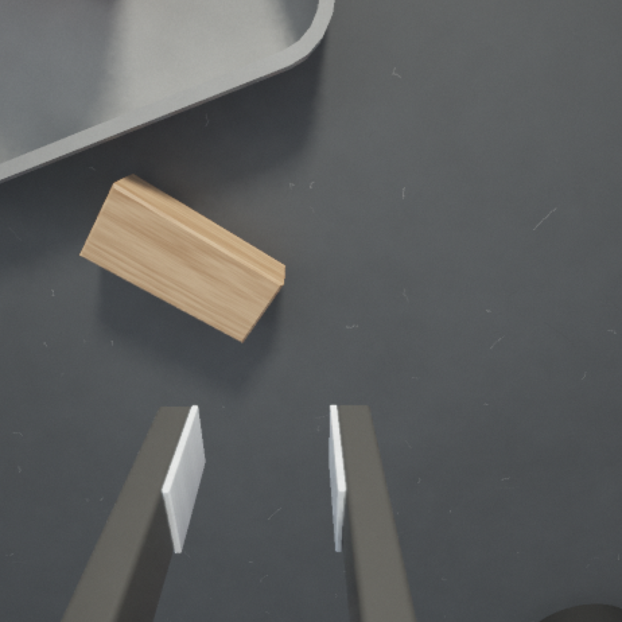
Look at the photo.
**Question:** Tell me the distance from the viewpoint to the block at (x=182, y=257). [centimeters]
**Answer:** Depth: 18.3 cm.

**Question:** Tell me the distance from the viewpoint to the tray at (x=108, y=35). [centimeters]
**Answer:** Depth: 16.3 cm.

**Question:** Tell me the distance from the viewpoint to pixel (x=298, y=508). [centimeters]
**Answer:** Depth: 29.4 cm.

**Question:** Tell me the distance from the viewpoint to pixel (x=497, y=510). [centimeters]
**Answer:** Depth: 30.1 cm.

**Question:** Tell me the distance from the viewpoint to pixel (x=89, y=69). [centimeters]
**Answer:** Depth: 16.8 cm.

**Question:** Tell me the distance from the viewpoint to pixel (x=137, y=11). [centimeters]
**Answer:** Depth: 15.9 cm.

